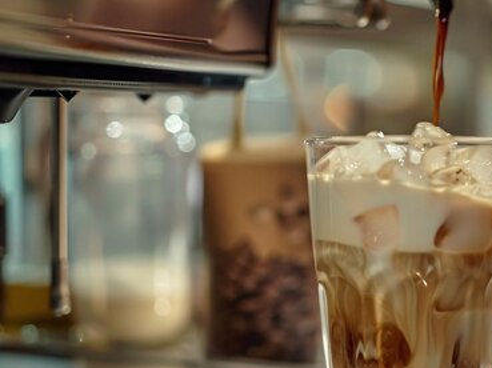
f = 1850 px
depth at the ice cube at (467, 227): 70 centimeters
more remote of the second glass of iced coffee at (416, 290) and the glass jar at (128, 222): the glass jar
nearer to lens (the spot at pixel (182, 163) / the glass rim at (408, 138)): the glass rim at (408, 138)
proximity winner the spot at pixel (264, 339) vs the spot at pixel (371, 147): the spot at pixel (371, 147)
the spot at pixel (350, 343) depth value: 71 centimeters
